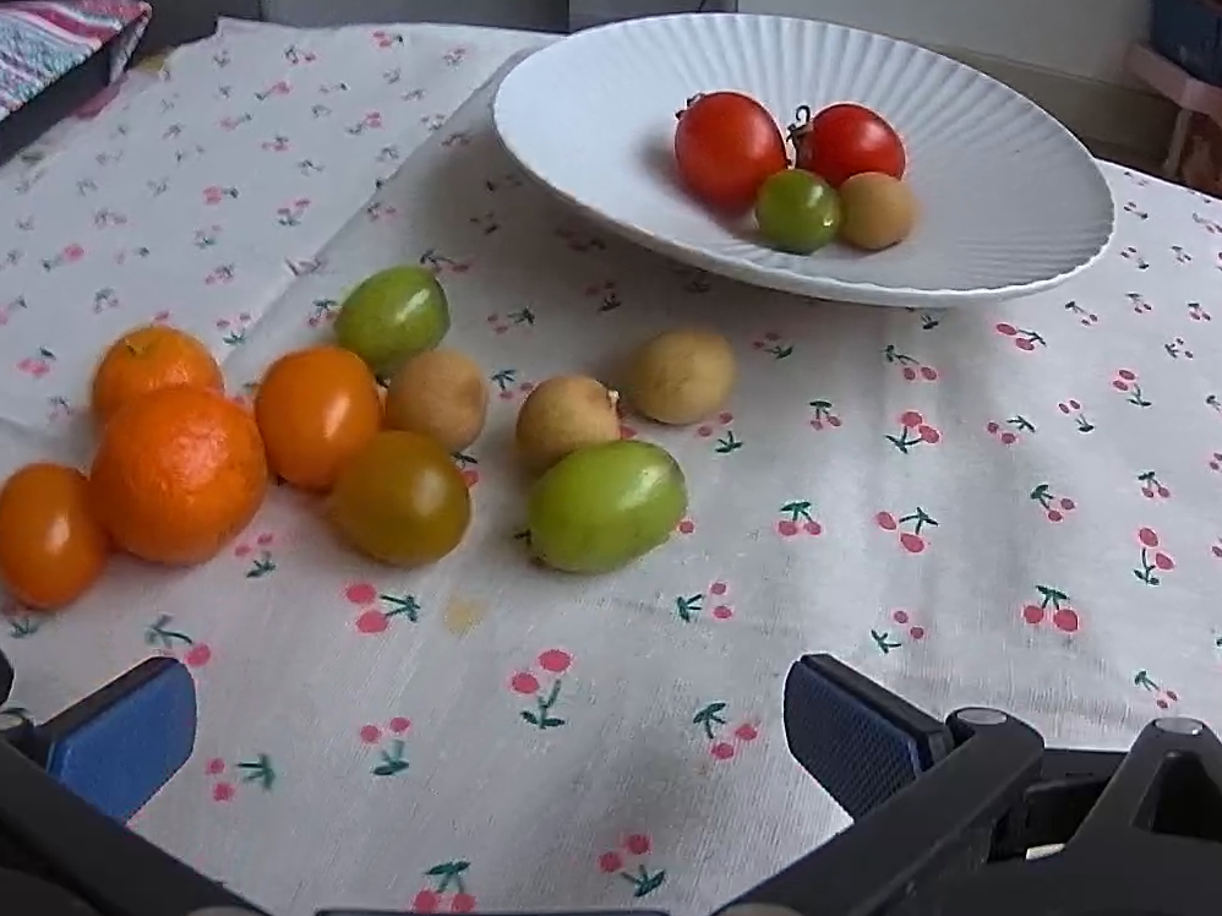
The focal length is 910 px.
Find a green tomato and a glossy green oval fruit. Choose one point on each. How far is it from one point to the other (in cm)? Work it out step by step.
Green tomato: pixel (609, 501), depth ~ 19.1 cm
Glossy green oval fruit: pixel (391, 320), depth ~ 24.3 cm
Gap in the image plane ~ 6.9 cm
Depth gap = 24.3 - 19.1 = 5.2 cm
Total distance = sqrt(gap in the image plane**2 + depth gap**2) = sqrt(6.9**2 + 5.2**2) = 8.6 cm
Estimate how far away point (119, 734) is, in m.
0.10
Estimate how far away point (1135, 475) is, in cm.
21.0
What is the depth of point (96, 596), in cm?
20.4
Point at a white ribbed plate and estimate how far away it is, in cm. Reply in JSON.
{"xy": [1018, 208], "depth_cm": 25.9}
